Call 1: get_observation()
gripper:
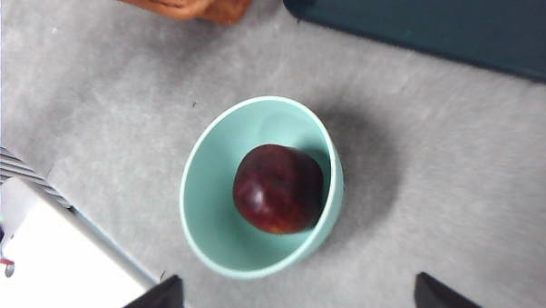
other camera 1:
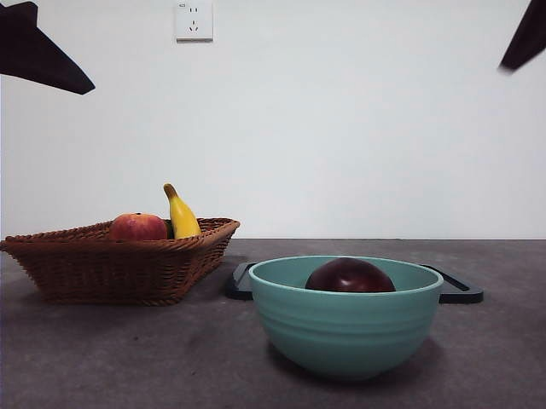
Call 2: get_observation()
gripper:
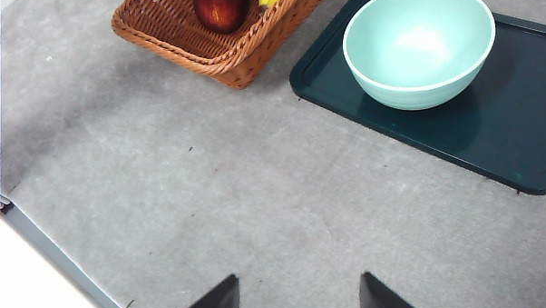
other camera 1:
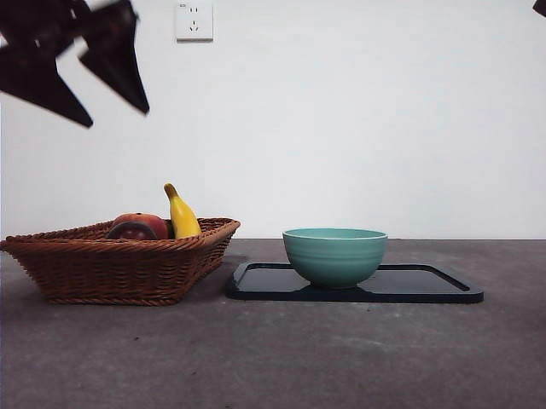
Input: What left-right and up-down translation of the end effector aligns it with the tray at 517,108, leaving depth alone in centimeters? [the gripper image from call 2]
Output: right by 18.4 cm / up by 1.0 cm
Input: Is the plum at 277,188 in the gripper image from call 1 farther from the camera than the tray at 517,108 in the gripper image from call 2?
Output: nope
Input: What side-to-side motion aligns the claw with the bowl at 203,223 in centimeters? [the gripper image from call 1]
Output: left by 6.7 cm
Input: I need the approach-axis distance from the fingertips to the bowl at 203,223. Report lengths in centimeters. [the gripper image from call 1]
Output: 15.6 cm
